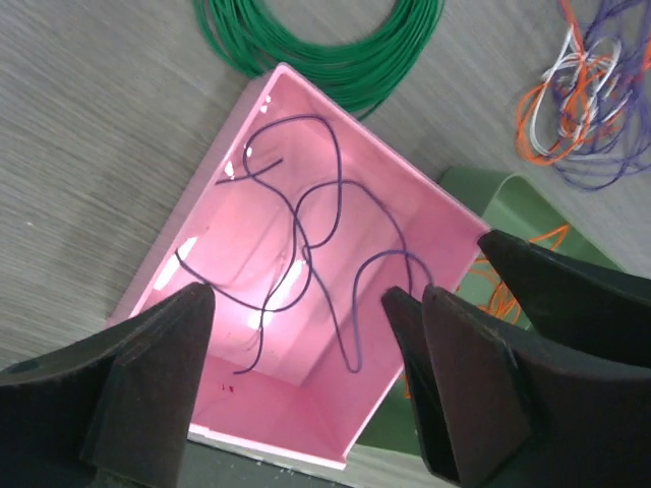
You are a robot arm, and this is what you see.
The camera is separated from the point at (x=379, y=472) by 35.6cm.
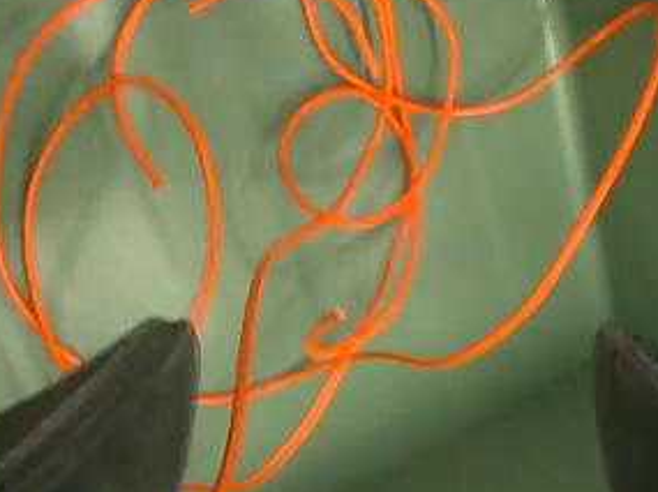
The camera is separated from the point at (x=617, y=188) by 23.4cm.
